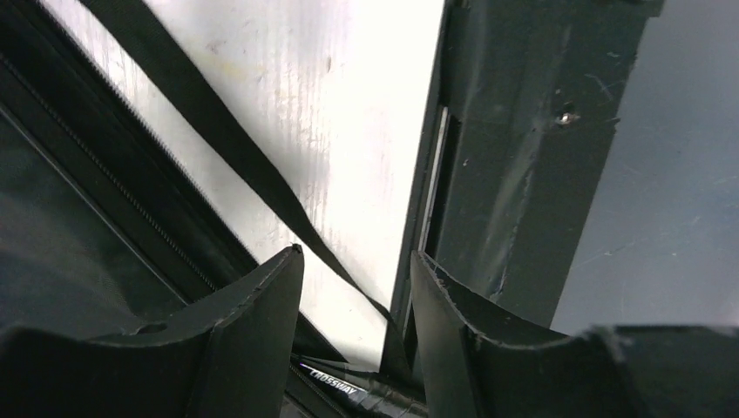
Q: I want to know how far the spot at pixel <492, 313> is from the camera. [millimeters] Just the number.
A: 85
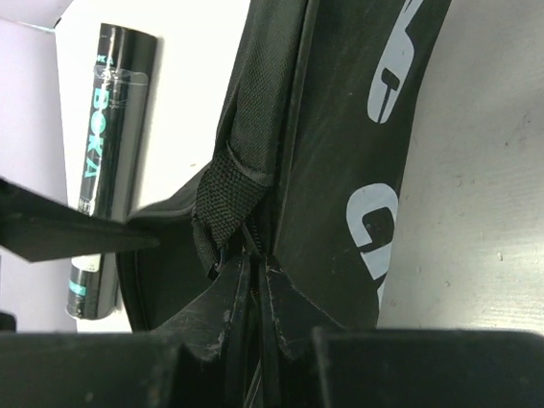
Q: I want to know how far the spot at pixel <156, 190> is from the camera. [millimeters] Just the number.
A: 524
